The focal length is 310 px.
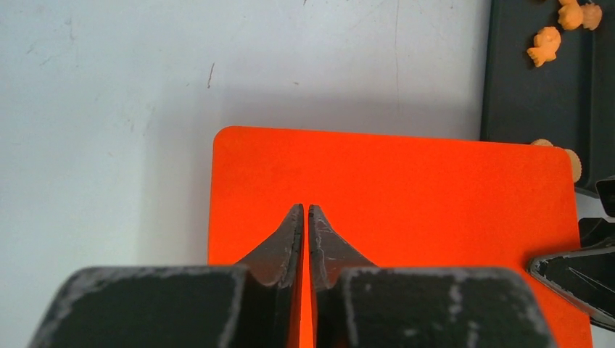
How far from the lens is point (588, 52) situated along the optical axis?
0.48 metres

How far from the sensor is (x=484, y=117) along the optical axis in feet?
1.26

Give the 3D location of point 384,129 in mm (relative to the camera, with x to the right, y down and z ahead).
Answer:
(83, -51, 347)

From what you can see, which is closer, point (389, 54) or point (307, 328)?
point (307, 328)

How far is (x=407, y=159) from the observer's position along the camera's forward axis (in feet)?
0.83

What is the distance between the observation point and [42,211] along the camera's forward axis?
238 mm

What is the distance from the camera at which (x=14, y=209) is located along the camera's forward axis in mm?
233

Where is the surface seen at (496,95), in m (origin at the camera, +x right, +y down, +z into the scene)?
(0.246, -0.105, 0.405)

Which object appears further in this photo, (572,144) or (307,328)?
(572,144)

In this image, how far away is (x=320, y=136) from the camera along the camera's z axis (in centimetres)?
24.4

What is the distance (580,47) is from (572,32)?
0.03 meters

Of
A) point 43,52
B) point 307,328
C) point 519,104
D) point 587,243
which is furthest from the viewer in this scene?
point 519,104

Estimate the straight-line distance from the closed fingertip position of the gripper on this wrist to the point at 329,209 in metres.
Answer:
0.09

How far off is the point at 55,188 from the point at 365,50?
32.2 centimetres

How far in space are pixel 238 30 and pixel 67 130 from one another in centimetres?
17.4

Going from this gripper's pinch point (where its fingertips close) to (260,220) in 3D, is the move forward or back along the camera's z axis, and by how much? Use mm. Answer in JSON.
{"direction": "forward", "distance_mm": 80}

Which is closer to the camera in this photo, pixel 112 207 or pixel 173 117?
pixel 112 207

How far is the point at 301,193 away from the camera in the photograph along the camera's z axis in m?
0.24

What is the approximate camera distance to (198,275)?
0.03m

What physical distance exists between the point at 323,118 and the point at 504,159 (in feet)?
0.56

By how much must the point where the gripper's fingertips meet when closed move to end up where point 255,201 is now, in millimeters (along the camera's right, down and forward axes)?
(-38, 2, 81)

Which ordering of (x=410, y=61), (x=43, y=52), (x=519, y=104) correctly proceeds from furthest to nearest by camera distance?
(x=519, y=104)
(x=410, y=61)
(x=43, y=52)

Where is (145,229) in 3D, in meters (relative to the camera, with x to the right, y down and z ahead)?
(-0.137, 0.045, 0.260)

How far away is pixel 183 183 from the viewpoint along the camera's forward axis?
27.4 centimetres

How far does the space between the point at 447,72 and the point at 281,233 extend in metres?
0.36

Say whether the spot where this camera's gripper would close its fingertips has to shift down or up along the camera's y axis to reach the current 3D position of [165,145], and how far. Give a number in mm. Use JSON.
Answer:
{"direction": "up", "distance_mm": 44}

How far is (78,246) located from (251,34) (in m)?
0.24
